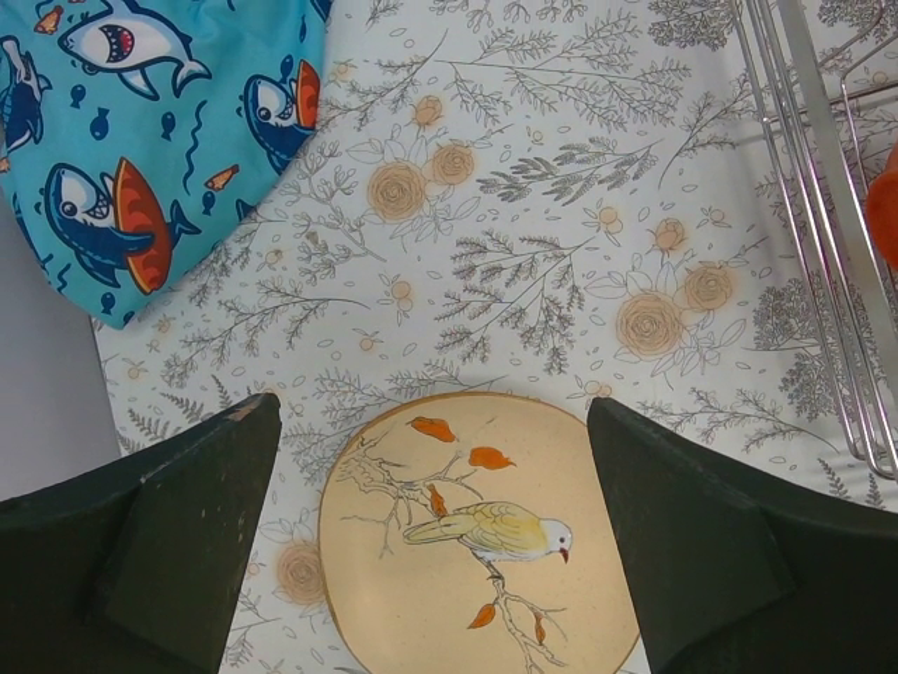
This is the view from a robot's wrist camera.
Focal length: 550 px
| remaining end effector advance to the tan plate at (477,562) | 3.3 cm |
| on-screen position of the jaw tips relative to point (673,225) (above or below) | below |
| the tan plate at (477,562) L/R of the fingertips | right |
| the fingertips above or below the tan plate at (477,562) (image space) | above |
